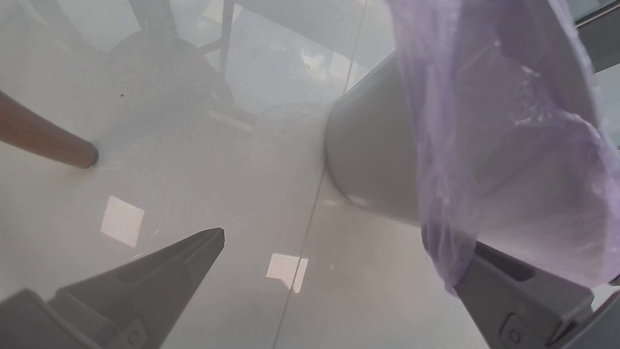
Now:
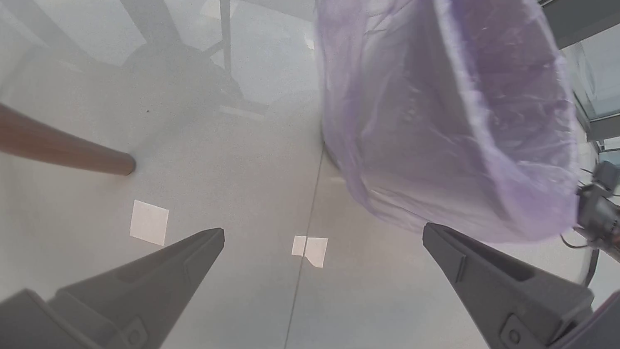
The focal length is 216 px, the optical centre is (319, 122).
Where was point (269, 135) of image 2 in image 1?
[262, 142]
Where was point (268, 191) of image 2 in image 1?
[253, 208]
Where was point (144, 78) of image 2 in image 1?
[127, 57]
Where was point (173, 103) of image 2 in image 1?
[155, 90]
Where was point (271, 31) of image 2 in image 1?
[278, 26]
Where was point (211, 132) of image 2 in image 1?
[194, 129]
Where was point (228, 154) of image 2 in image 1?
[210, 159]
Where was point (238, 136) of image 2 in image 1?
[225, 138]
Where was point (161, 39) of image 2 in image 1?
[154, 17]
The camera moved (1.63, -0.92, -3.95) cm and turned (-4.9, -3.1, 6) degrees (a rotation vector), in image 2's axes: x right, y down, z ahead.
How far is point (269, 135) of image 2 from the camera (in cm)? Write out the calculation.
Match in image 1: (262, 142)
Lens distortion: small
With the camera's turn undone = (262, 142) rotated by (4.9, 3.1, -6) degrees = (276, 128)
Parallax in x = 276 - 269 = 7 px, too small to triangulate
Estimated depth ≈ 27.7 cm
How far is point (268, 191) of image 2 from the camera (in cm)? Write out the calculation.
Match in image 1: (253, 208)
Lens distortion: small
With the camera's turn undone = (253, 208) rotated by (4.9, 3.1, -6) degrees = (275, 192)
Parallax in x = 275 - 268 = 7 px, too small to triangulate
Estimated depth ≈ 26.4 cm
